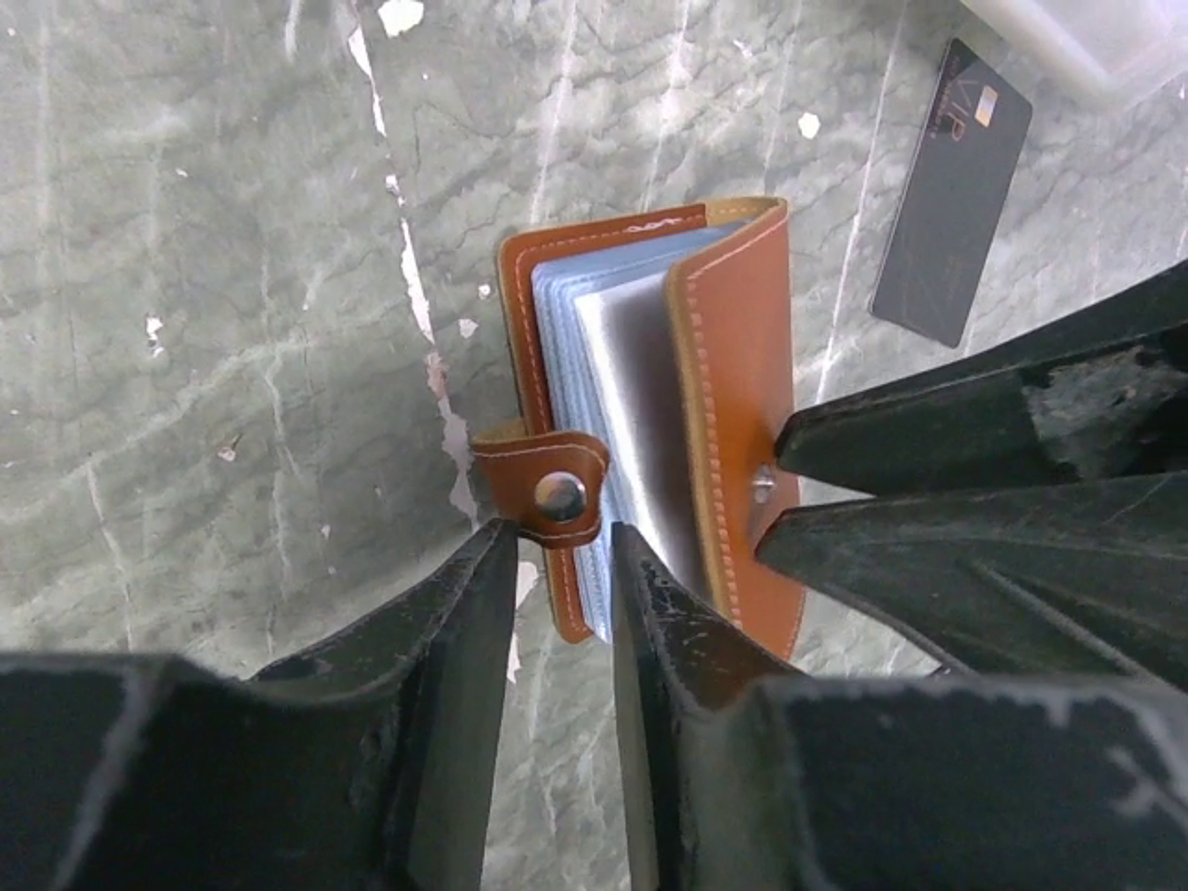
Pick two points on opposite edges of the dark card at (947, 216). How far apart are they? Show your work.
Physical size ≈ 8.5 cm
Opposite edges: (913, 331), (992, 72)
Size in the image = sqrt((992 - 913)^2 + (331 - 72)^2) = 271 px
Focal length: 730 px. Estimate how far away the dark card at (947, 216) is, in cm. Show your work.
Distance = focal length * physical size / size in the image = 730 * 8.5 / 271 = 22.9 cm
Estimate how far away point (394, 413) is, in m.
0.154
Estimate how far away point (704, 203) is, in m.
0.182
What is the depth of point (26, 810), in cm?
3.0
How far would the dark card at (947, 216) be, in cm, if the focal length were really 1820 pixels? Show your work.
Distance = focal length * physical size / size in the image = 1820 * 8.5 / 271 = 57.1 cm
